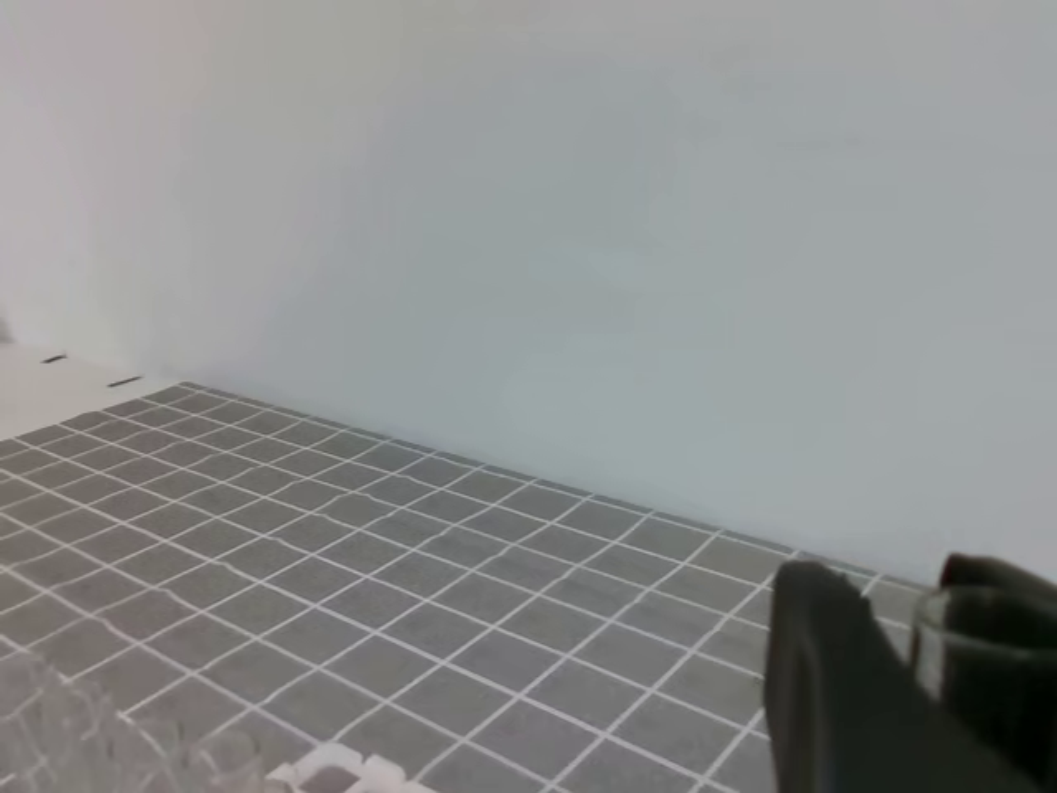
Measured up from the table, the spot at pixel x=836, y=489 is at 38 millimetres.
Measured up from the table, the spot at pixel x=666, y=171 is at 214 millimetres.
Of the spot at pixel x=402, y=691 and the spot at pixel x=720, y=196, the spot at pixel x=402, y=691 is lower.
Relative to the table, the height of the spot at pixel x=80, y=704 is 0 millimetres.
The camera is 278 millimetres above the table.
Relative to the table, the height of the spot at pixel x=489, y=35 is 293 millimetres.
